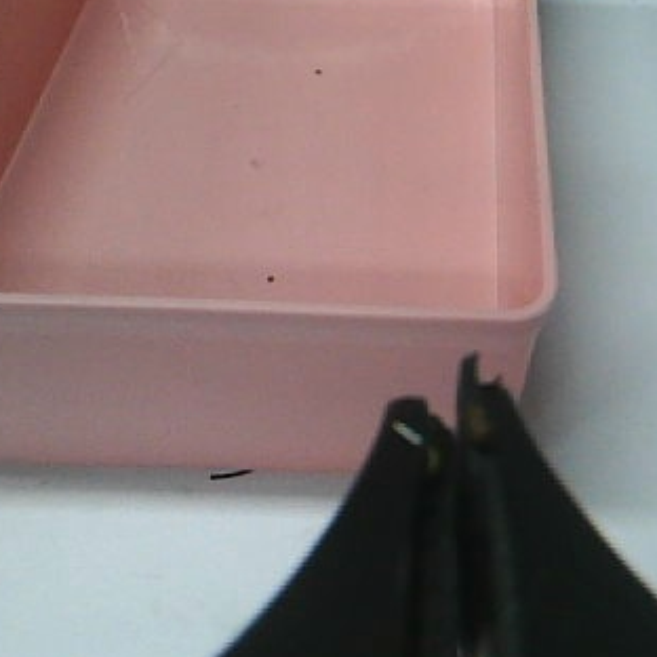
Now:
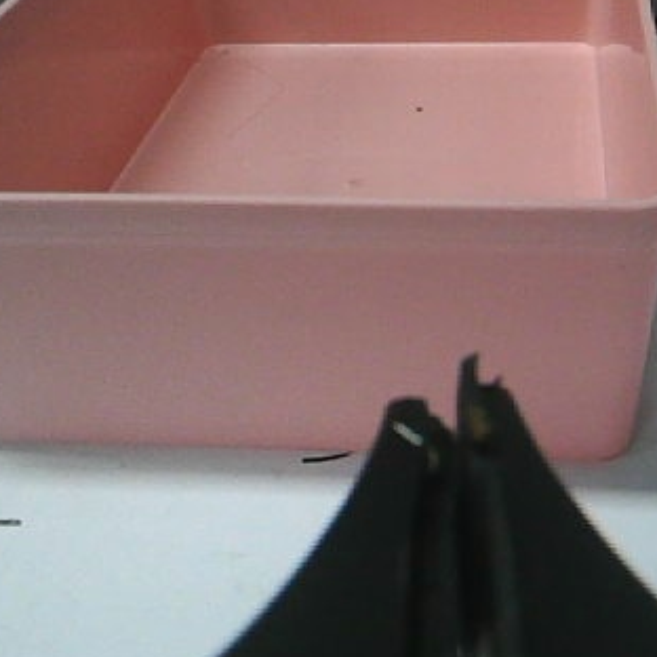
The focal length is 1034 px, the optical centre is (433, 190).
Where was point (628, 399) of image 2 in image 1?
hidden
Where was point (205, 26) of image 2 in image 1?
out of view
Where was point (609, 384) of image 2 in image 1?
hidden
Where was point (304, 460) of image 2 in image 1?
[212, 476]
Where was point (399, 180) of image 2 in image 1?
[298, 156]
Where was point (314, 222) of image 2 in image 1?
[220, 319]
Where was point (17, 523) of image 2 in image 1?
out of view
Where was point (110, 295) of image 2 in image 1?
[25, 365]
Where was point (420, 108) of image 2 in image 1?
[319, 67]
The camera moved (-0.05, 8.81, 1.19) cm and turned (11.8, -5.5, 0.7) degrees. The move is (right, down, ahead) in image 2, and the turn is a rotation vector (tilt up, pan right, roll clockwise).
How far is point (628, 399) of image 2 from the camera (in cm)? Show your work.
Same point in image 1: hidden, so can't triangulate
Estimated depth: about 30.7 cm
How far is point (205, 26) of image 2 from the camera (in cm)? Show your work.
Same point in image 1: out of view, so can't triangulate
Estimated depth: about 58.2 cm
